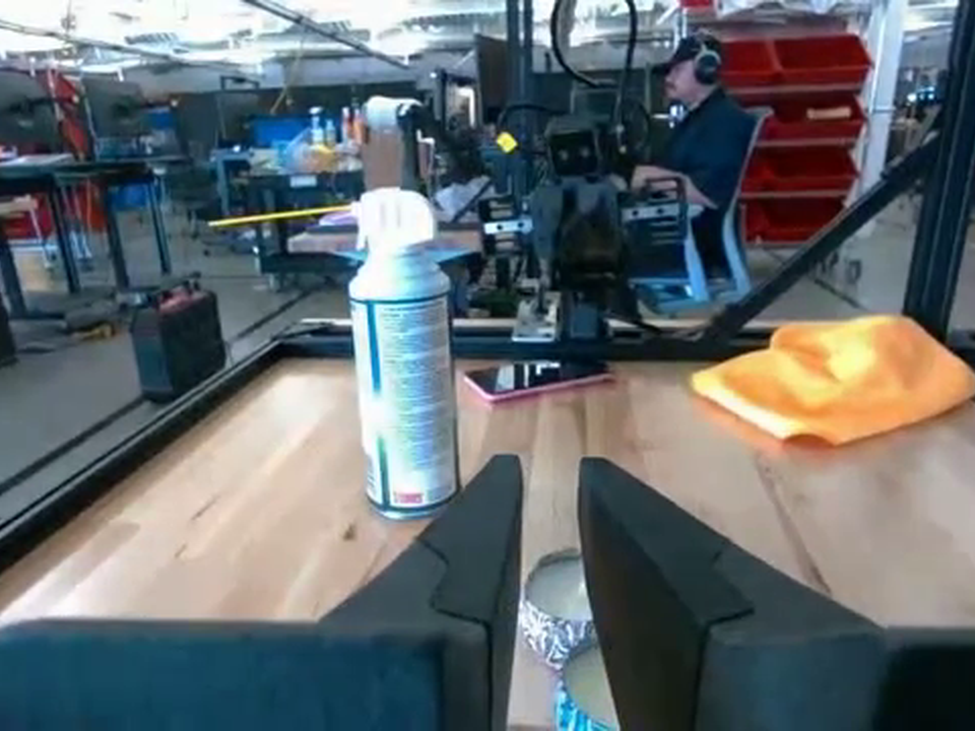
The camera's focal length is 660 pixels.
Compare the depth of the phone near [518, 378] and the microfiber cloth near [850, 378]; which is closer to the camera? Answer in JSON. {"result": "microfiber cloth"}
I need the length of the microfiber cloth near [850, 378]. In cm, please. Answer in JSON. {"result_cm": 25.4}
